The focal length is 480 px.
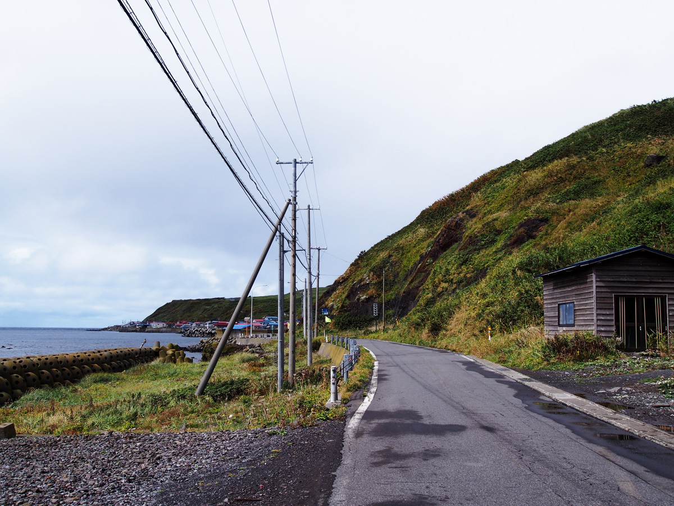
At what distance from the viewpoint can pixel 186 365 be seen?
33.1 meters

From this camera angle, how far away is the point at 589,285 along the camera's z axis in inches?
715

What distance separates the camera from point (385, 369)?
61.7ft

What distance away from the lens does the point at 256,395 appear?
1652 centimetres

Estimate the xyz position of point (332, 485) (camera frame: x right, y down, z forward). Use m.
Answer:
(-0.05, 2.73, 5.64)

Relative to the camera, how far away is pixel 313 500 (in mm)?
5191

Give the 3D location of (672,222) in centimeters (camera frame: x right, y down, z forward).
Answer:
(1816, -166, 2602)

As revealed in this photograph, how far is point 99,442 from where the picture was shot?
29.4ft

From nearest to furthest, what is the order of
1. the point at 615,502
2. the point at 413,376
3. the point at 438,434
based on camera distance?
the point at 615,502, the point at 438,434, the point at 413,376

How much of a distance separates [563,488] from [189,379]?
21000 mm

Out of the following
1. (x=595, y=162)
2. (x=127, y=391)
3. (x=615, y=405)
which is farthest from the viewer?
(x=595, y=162)

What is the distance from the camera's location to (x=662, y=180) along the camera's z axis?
37094mm

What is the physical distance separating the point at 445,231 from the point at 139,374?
1574 inches

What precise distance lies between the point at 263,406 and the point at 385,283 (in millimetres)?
56361

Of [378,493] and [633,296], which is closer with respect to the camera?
[378,493]

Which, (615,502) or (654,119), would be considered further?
(654,119)

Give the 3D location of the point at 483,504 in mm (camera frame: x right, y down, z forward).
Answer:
(1512, 2598, 4961)

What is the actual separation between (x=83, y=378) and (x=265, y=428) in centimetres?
1990

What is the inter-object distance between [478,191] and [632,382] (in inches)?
2526

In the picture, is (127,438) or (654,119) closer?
(127,438)

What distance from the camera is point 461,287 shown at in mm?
43562

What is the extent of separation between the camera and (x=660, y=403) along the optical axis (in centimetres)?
1004

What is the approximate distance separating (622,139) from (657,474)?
62.0 metres
